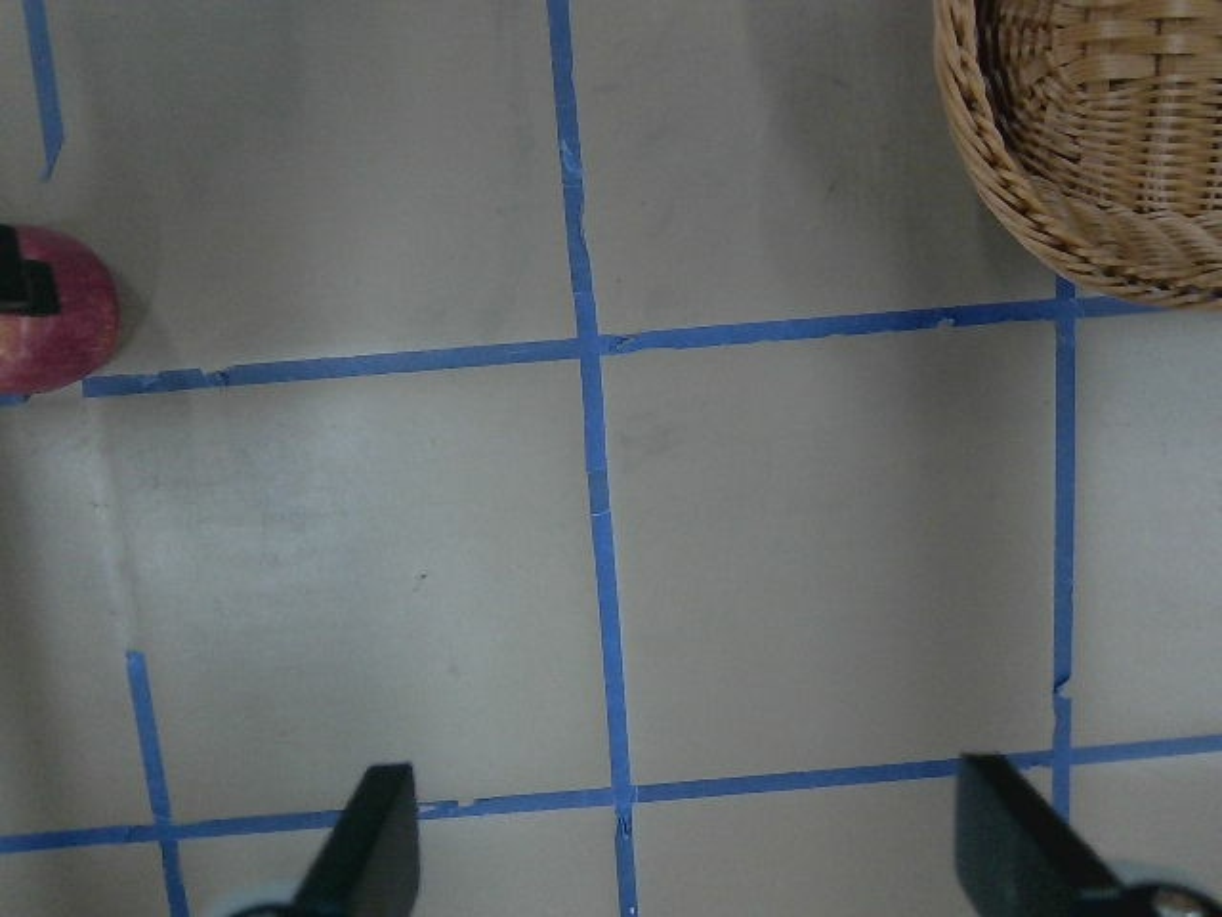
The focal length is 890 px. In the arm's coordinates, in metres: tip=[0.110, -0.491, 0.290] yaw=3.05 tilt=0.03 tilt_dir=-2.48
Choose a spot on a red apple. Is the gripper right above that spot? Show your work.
Red apple: pixel (48, 352)
Spot straight below the gripper: (629, 519)
Error right in the picture ≈ -0.249 m
Error up in the picture ≈ 0.089 m
Picture right, in the arm's axes = (cos(yaw), sin(yaw)) = (cos(3.05), sin(3.05)) = (-0.996, 0.091)
Picture up, in the arm's axes = (-sin(yaw), cos(yaw)) = (-0.091, -0.996)
Move = error right · picture right + error up · picture up = -0.249 · (-0.996, 0.091) + 0.089 · (-0.091, -0.996) = (0.240, -0.111) m
Target = tip + move = (0.110, -0.491) + (0.240, -0.111) = (0.350, -0.602) m
Length of the move = √(0.240² + (-0.111)²) = 0.264 m
Lined up (within 0.02 m)? 0.264 ≥ 0.02, so no
